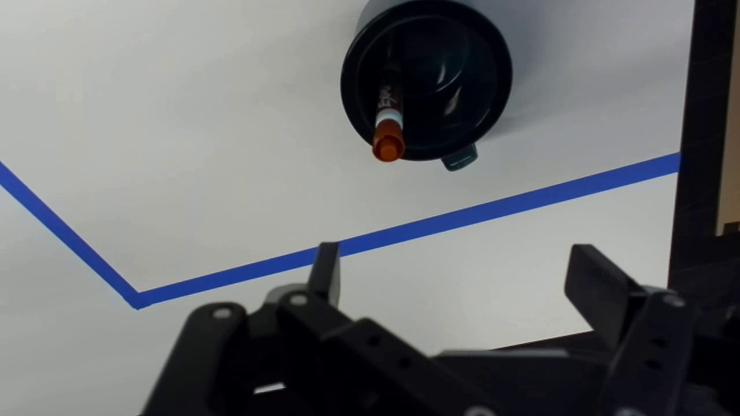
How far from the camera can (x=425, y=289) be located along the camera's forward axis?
1.672 feet

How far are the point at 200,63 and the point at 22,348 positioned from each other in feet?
1.822

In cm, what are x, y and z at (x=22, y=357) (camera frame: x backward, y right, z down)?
(-63.0, -51.9, 21.9)

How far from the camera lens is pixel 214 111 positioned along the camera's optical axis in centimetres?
37.1

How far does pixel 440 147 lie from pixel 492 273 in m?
0.254

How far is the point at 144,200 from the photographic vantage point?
435 mm

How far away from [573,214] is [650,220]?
8.1cm

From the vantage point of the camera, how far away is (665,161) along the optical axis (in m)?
0.392

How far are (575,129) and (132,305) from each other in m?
0.553

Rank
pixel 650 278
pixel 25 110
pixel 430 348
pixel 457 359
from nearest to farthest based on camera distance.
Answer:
pixel 457 359, pixel 25 110, pixel 650 278, pixel 430 348

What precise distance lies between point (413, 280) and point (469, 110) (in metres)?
0.262

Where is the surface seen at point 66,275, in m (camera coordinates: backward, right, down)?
(-0.511, -0.369, 0.079)

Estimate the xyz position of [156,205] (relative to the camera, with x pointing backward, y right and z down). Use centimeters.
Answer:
(-44.0, -22.3, -0.4)

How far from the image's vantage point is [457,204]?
42.9 centimetres

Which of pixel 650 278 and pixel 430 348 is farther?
pixel 430 348

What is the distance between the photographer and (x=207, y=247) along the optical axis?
1.557 ft

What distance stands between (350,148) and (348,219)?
8.6 cm

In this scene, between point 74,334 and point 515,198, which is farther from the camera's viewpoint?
point 74,334

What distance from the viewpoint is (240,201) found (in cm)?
43.3

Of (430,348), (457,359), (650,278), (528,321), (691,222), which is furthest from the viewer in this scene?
(691,222)

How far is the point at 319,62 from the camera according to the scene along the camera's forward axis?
342mm

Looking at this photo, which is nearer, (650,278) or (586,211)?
(586,211)

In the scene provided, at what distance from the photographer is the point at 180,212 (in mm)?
445
